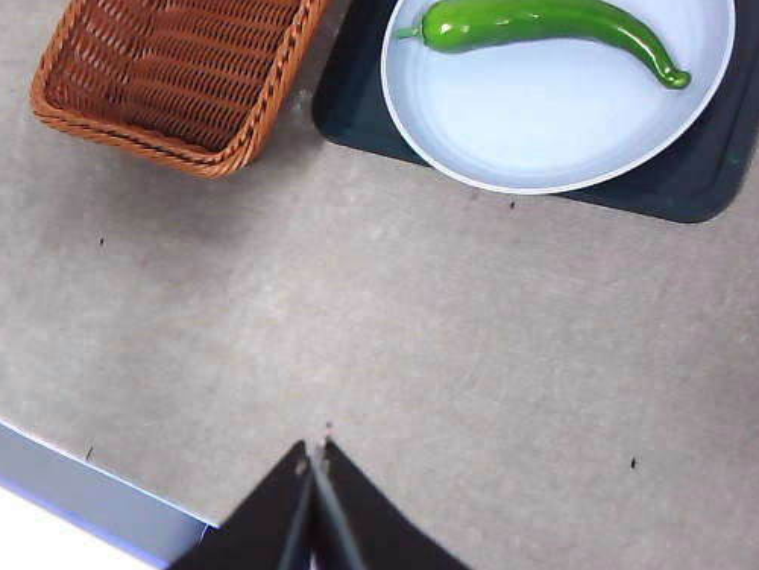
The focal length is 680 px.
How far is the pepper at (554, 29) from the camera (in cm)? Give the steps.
Real span: about 14.0 cm
Edge pixels: (427, 9), (663, 47)
Apparent span = sqrt((663 - 427)^2 + (47 - 9)^2) = 239 px
Distance from the camera = focal length * real span / apparent span = 680 * 14.0 / 239 = 39.8 cm
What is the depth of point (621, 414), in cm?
37.5
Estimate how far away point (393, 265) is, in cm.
43.8
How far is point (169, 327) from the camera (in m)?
0.482
